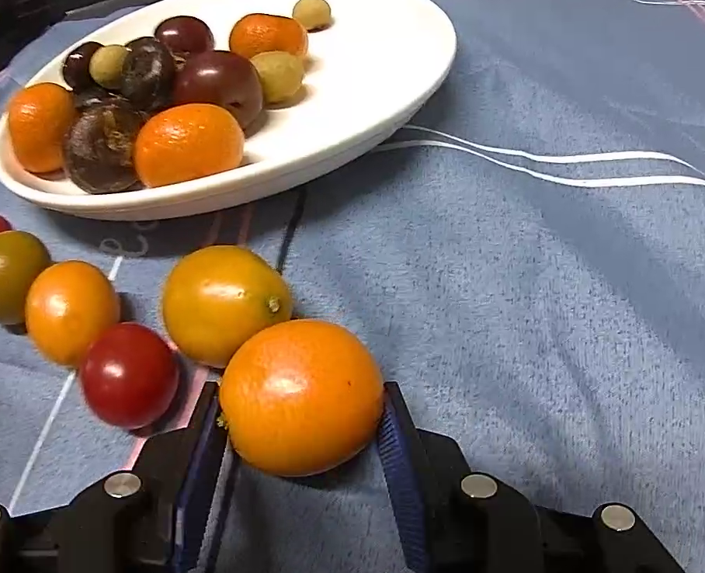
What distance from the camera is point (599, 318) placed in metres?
0.142

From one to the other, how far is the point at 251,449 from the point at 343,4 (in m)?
0.283

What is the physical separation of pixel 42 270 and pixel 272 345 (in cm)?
11.0

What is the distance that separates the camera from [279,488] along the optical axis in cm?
12.0

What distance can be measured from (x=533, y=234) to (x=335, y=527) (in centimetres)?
11.9

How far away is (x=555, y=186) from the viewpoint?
18.2 cm

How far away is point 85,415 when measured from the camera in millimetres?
135

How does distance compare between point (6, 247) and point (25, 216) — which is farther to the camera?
point (25, 216)

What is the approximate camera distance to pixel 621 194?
175 mm

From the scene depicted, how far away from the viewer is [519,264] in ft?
0.523

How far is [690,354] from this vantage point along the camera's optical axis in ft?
0.424

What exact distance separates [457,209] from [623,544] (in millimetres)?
136

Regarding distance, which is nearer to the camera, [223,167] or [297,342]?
[297,342]

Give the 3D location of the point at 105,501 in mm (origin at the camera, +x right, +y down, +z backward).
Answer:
(-40, 36, -66)

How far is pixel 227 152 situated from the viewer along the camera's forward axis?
16.4 centimetres

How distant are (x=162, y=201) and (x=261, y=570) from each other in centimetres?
11.5

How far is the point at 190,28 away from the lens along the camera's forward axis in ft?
0.758

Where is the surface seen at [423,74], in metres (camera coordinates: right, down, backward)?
(0.034, -0.095, -0.201)

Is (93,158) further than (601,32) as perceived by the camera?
No

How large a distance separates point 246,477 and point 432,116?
177 millimetres

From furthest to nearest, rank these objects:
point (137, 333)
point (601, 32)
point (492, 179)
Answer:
1. point (601, 32)
2. point (492, 179)
3. point (137, 333)

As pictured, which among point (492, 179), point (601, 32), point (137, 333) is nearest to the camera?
point (137, 333)

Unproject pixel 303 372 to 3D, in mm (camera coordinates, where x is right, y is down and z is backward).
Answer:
(-10, 18, -100)
